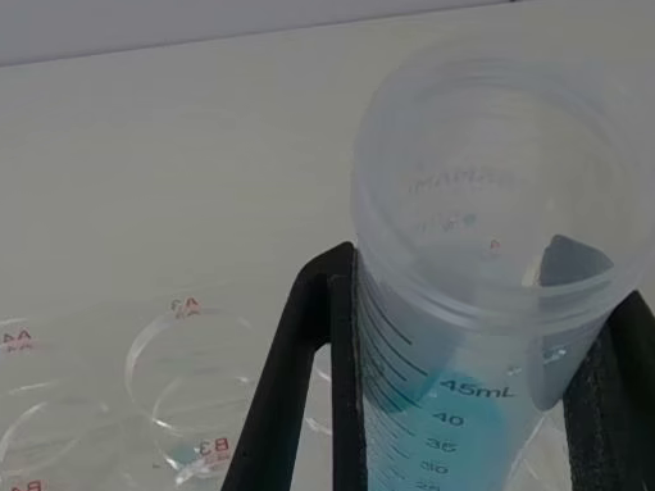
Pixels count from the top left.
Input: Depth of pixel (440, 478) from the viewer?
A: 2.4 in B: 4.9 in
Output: B
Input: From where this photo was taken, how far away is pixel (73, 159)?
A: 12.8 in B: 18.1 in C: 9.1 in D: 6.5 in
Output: A
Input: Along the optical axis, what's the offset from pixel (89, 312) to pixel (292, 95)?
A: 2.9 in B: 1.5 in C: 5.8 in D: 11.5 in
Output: A
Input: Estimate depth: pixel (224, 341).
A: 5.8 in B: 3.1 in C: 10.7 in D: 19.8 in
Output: C
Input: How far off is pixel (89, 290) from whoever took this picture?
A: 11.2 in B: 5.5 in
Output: A
